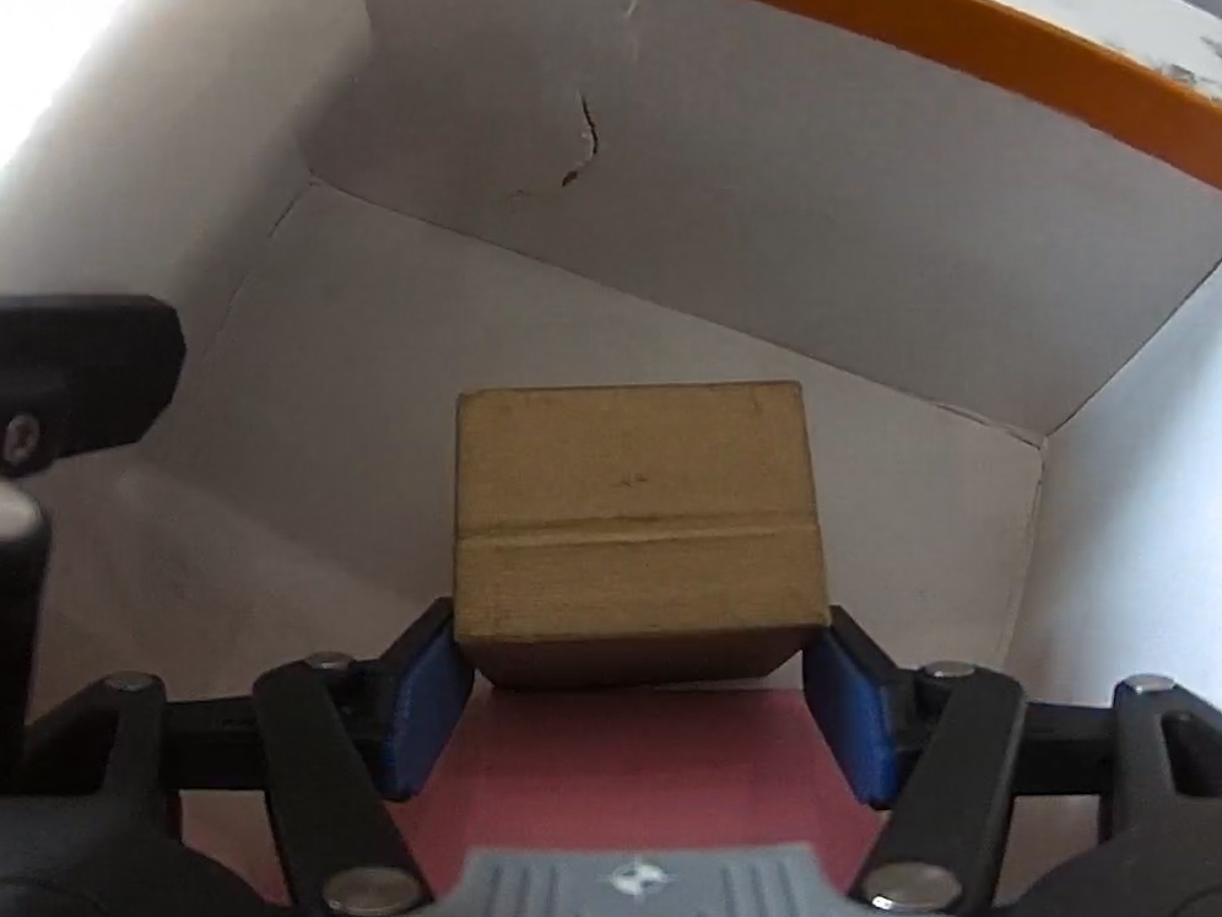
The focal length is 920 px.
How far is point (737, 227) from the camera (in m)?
0.183
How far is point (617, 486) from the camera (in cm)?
11.8
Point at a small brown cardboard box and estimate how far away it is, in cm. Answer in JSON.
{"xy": [636, 534], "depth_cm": 11.6}
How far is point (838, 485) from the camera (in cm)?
20.1
